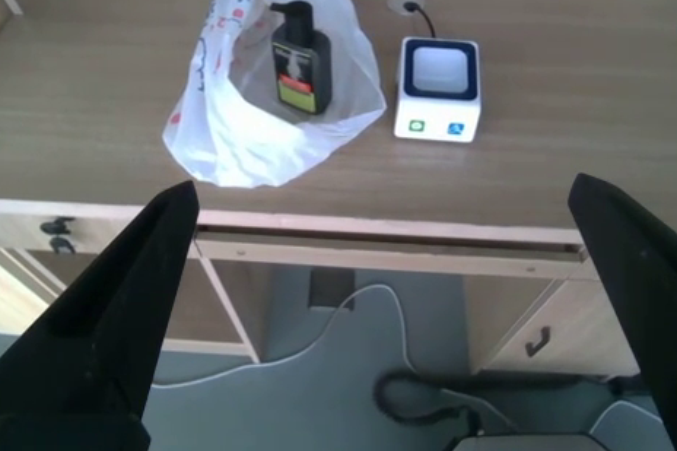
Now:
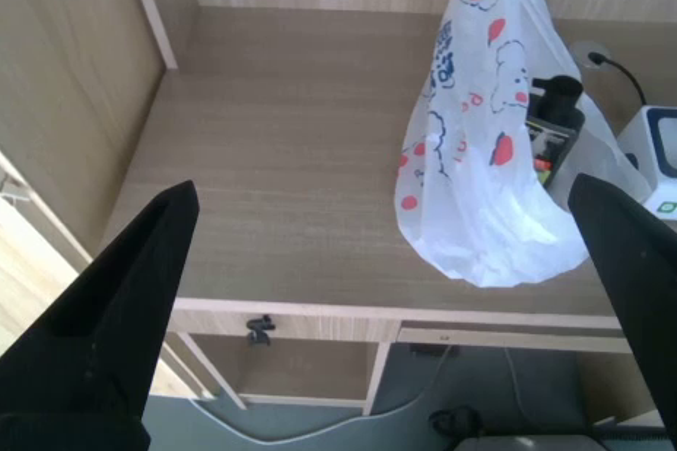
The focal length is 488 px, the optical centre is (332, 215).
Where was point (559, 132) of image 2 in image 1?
[302, 52]
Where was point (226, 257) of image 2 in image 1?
[20, 166]
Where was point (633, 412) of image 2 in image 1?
[490, 352]
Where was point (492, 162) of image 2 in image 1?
[214, 71]
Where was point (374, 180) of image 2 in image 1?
[170, 106]
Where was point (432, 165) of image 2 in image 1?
[192, 84]
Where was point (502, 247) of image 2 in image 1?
[227, 146]
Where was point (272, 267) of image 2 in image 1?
[56, 174]
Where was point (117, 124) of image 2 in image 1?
out of view
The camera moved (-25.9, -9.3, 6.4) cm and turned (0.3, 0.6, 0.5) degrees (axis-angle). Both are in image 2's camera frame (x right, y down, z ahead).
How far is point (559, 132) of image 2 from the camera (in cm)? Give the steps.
In image 1: (302, 52)
Lens distortion: small
Without the rotation = (302, 52) rotated by (-0.3, -0.6, -0.5) degrees = (296, 55)
Shift in x = 296 - 559 = -263 px
Pixels from centre = 296 - 332 = -36 px
Depth = (focal length * move right - pixels from centre * move ahead) / shift = (488 * (-25.9) - (-36) * 6.4) / (-263) = (-12639.2 - (-230.4)) / (-263) = -12408.8 / (-263) = 47.2 cm
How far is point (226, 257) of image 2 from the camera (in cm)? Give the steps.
In image 1: (20, 166)
Lens distortion: small
Without the rotation = (20, 166) rotated by (-0.3, -0.6, -0.5) degrees = (13, 171)
Shift in x = 13 - 226 = -213 px
Pixels from centre = 13 - 332 = -319 px
Depth = (focal length * move right - pixels from centre * move ahead) / shift = (488 * (-25.9) - (-319) * 6.4) / (-213) = (-12639.2 - (-2041.6)) / (-213) = -10597.6 / (-213) = 49.8 cm
